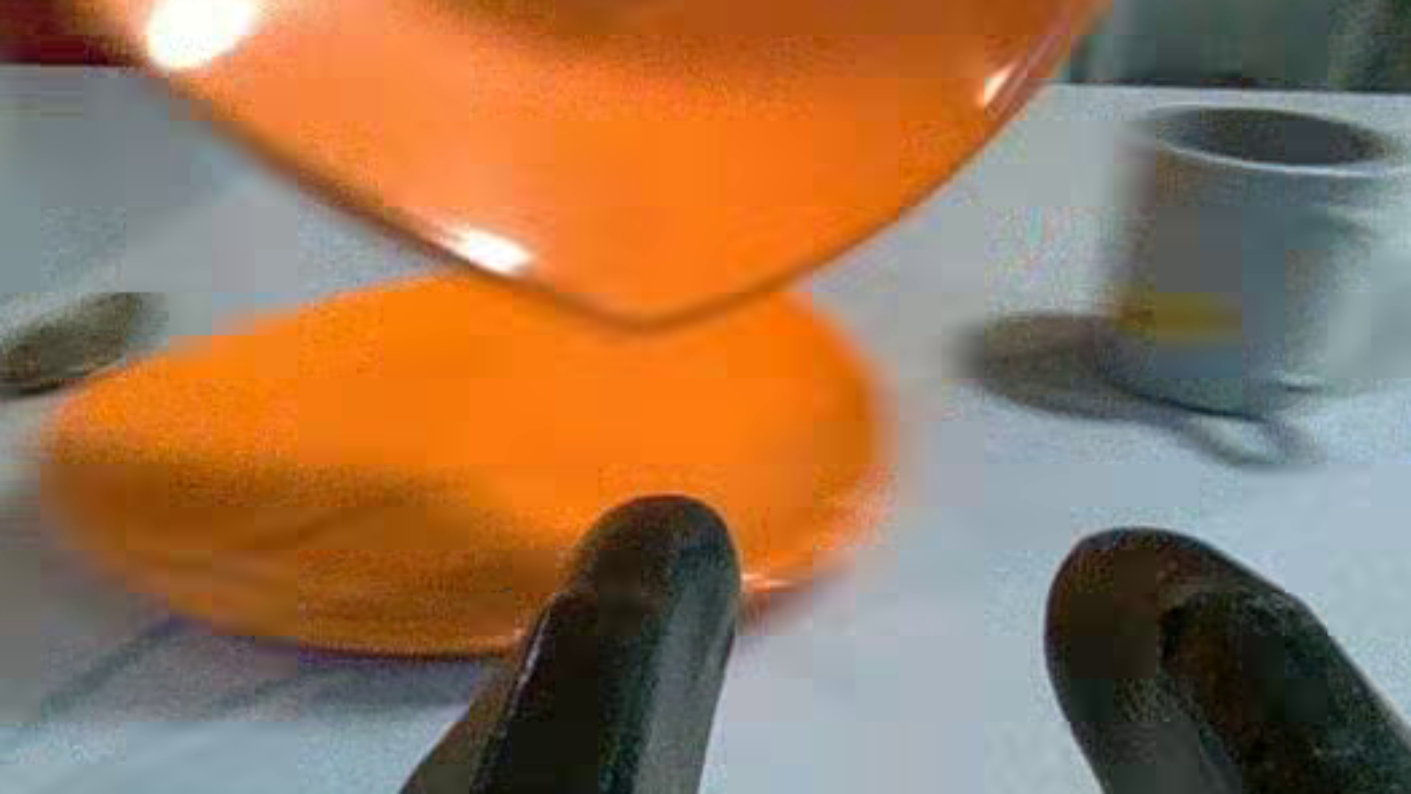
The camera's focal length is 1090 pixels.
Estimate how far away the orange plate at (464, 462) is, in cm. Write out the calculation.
Actual size ≈ 20.1 cm
Endpoints: (72, 537), (873, 386)
Size in pixels = √((873 - 72)² + (537 - 386)²) = 815 px
Depth = focal length × actual size / size in pixels = 1090 × 20.1 / 815 = 26.9 cm
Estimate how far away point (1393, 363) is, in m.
0.35
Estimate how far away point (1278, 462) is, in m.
0.30
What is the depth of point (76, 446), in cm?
27.6
